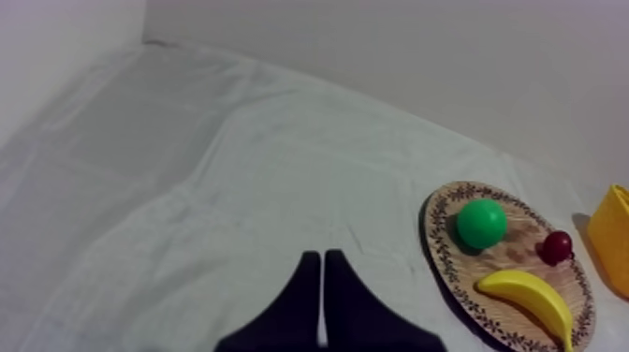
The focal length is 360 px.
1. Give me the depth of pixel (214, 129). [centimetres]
47.8 centimetres
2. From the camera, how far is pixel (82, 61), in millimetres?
487 millimetres
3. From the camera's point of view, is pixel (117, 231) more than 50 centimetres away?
no
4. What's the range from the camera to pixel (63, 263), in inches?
10.7 inches
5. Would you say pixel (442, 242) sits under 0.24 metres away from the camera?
no
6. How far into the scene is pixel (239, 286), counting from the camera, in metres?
0.311 metres
